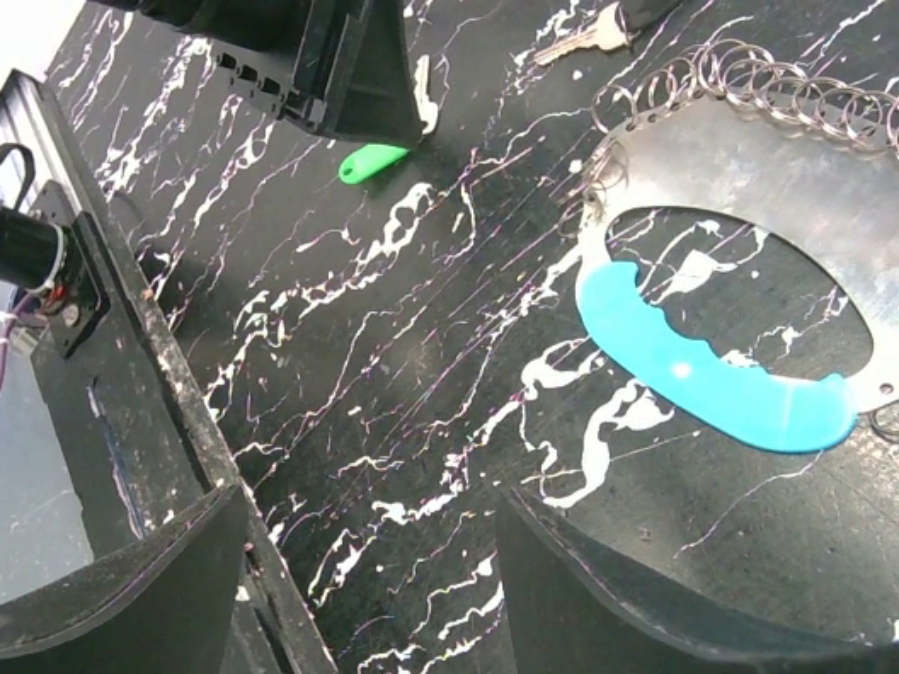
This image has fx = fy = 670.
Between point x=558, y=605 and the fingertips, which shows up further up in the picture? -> The fingertips
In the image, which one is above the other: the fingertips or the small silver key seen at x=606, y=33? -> The small silver key seen at x=606, y=33
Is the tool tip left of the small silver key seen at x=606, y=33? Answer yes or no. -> Yes
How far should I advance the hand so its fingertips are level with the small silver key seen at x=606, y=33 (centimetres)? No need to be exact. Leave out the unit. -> 26
